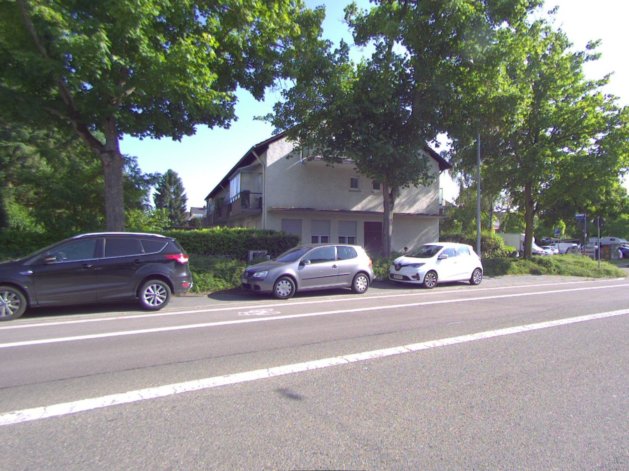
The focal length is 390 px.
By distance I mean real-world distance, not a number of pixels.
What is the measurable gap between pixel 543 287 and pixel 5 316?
571 inches

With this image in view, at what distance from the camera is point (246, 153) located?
24.0 metres

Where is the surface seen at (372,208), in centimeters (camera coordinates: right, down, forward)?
(350, -155, 2322)

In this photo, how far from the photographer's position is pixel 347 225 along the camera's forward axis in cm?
2411

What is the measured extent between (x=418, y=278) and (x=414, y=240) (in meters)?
13.0

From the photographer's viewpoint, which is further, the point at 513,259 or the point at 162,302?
the point at 513,259

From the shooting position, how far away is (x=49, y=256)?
799cm

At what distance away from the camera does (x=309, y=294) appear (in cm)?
1090

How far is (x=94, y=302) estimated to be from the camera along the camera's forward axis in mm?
9528

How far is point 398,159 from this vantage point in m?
14.9

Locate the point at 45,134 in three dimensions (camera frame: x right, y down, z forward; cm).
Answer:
(-1653, -599, 2440)

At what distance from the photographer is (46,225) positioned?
14937mm

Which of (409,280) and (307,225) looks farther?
(307,225)

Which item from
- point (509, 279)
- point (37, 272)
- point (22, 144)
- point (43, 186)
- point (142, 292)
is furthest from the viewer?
point (22, 144)

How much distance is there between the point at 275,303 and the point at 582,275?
52.9ft

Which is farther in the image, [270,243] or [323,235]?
[323,235]

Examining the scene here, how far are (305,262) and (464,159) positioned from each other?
1483cm

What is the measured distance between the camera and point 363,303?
920cm

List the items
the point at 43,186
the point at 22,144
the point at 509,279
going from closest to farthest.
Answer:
1. the point at 43,186
2. the point at 509,279
3. the point at 22,144

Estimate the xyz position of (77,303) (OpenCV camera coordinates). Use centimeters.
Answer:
(-558, 154, 933)

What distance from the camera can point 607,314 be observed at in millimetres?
7573

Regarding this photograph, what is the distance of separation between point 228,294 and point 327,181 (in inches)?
550

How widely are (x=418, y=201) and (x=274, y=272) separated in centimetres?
1772
